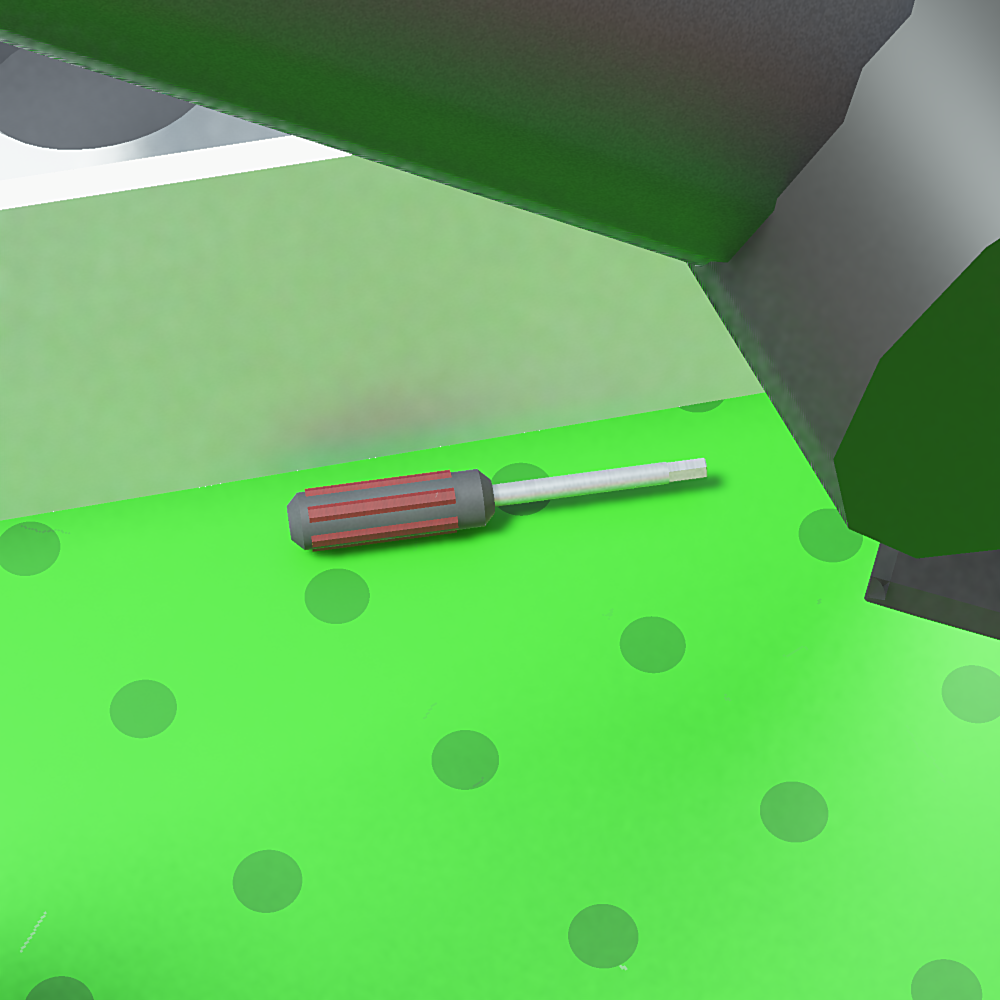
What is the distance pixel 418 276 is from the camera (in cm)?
67.3

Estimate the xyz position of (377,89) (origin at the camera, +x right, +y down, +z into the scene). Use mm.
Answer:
(-13, -45, 310)

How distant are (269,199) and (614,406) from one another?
0.439 ft

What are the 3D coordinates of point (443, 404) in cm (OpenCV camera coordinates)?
(-1.4, -2.4, 71.8)

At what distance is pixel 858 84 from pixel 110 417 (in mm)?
398

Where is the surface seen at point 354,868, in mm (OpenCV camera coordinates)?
(-34, 87, 667)

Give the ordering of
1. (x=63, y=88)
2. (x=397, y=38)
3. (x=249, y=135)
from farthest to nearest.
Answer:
(x=249, y=135) > (x=63, y=88) > (x=397, y=38)

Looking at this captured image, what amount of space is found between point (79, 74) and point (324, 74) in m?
0.408

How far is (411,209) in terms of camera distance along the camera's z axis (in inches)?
25.65

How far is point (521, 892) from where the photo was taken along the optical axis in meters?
0.664

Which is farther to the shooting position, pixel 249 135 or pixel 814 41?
pixel 249 135

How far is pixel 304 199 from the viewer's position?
0.641 meters

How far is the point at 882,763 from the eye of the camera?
26.89 inches

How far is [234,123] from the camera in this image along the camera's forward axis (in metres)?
0.790

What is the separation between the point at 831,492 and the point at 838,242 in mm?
36

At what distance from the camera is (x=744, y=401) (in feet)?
2.435

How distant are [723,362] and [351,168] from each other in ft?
0.446

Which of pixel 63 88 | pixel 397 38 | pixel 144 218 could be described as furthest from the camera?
pixel 63 88

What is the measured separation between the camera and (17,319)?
655mm

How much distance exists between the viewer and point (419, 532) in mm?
709

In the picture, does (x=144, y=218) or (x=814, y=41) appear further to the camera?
(x=144, y=218)

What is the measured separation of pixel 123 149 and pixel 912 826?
290 millimetres

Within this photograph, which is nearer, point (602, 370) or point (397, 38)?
point (397, 38)
